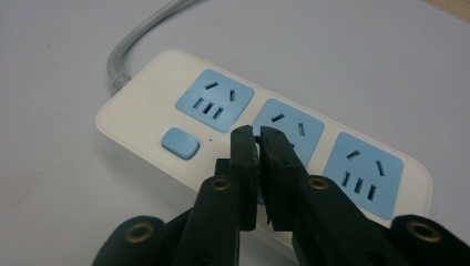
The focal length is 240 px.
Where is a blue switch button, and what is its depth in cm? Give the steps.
Location: (180, 142)
Endpoints: (165, 133), (195, 153)
Size in pixels = √((195 − 165)² + (153 − 133)²) = 36 px
Actual size ≈ 1.9 cm
Depth = focal length × actual size ÷ size in pixels = 240 × 1.9 ÷ 36 = 12.7 cm
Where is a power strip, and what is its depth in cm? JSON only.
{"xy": [170, 118], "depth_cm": 12.7}
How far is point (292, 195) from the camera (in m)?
0.074
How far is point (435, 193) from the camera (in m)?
0.143
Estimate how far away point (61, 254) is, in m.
0.119
